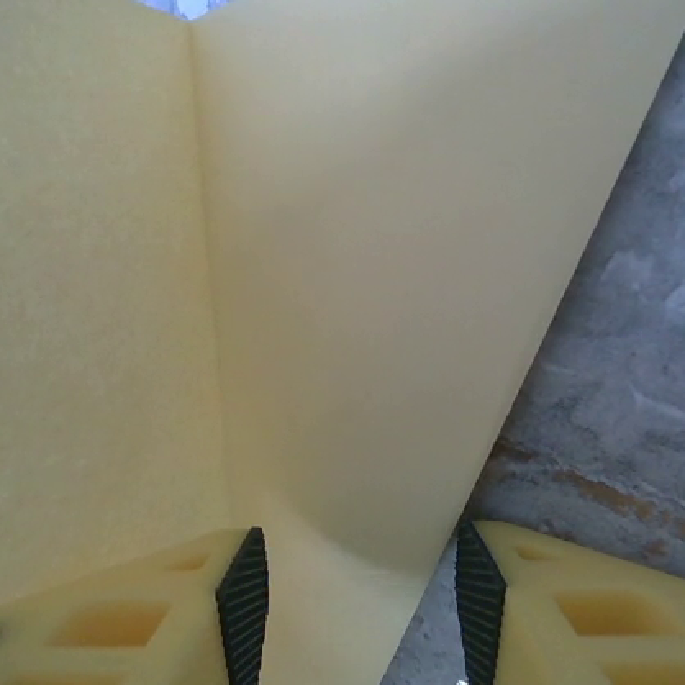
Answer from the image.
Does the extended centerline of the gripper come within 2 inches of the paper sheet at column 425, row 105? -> no
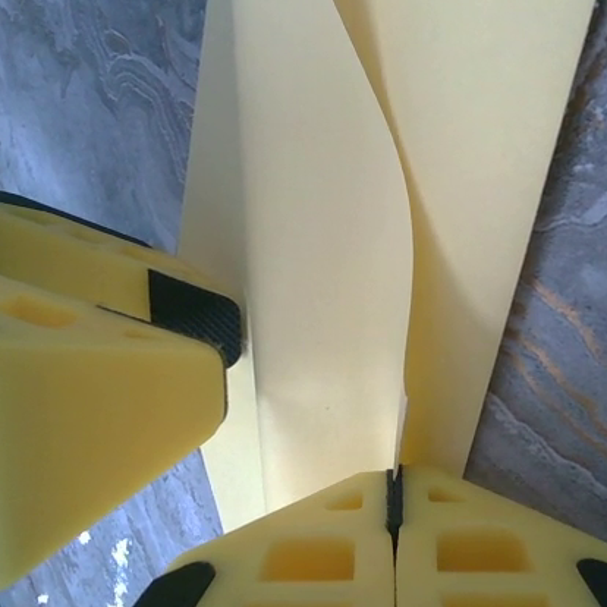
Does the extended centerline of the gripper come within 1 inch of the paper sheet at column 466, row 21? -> no
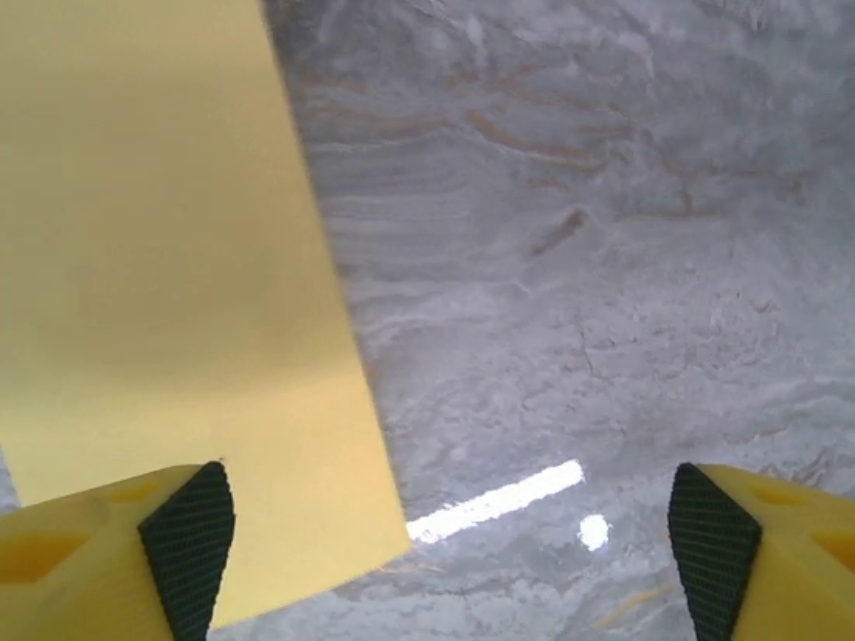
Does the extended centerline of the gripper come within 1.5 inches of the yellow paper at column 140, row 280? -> no
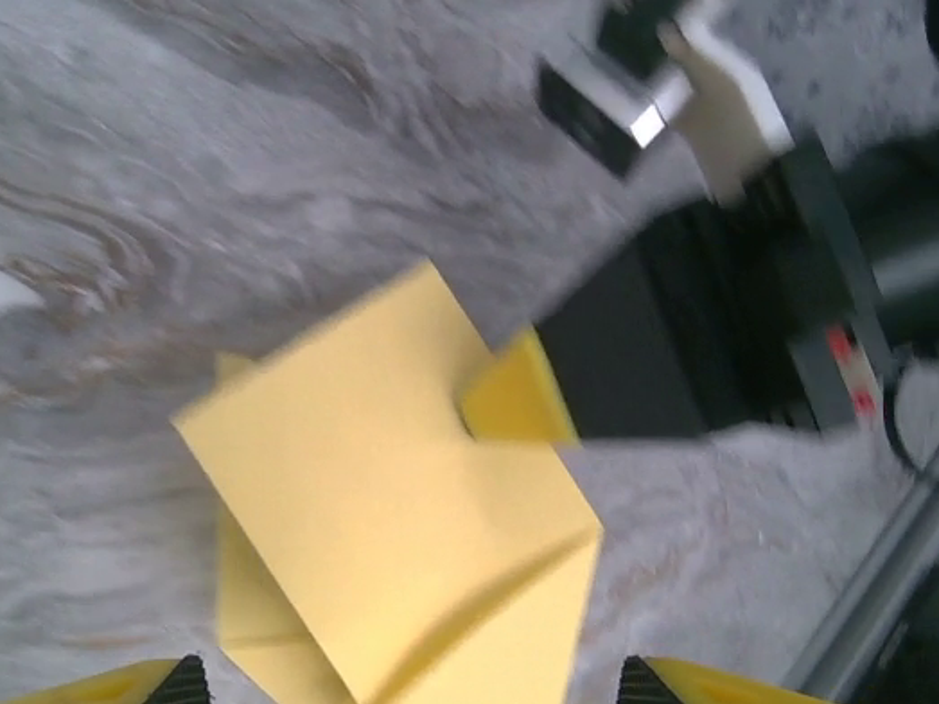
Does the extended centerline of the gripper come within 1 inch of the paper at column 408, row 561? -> no
